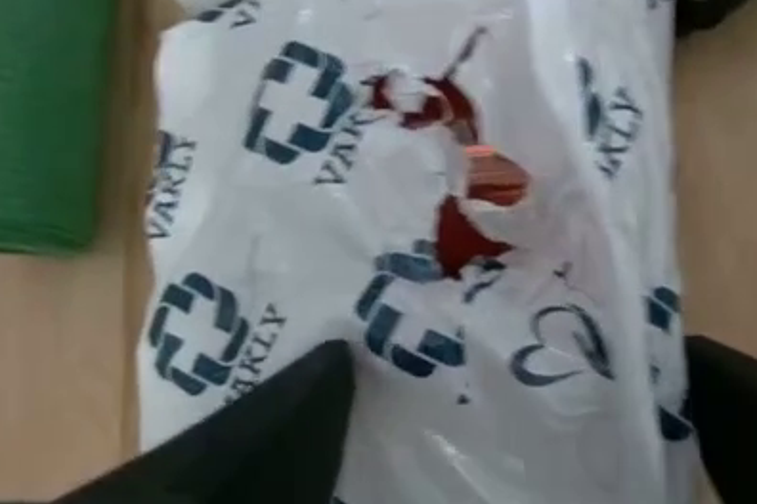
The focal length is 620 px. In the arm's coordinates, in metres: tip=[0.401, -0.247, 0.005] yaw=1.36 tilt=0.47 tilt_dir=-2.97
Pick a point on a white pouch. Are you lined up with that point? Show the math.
White pouch: at (431, 264)
Going straight down, the gripper lands at: (509, 357)
Gap right in the image: about -0.012 m
Gap up in the image: about 0.016 m
Image right, in the arm's axes = (cos(yaw), sin(yaw)) = (cos(1.36), sin(1.36)) = (0.209, 0.978)
Image up, in the arm's axes = (-sin(yaw), cos(yaw)) = (-0.978, 0.209)
Move = gap right * image right + gap up * image up = -0.012 * (0.209, 0.978) + 0.016 * (-0.978, 0.209) = (-0.018, -0.008) m
Goal = tip + move = (0.401, -0.247) + (-0.018, -0.008) = (0.383, -0.255) m
Distance to move = sqrt((-0.018)^2 + (-0.008)^2) = 0.01970 m
Lined up (within 0.02 m)? 0.01970 < 0.02, so yes
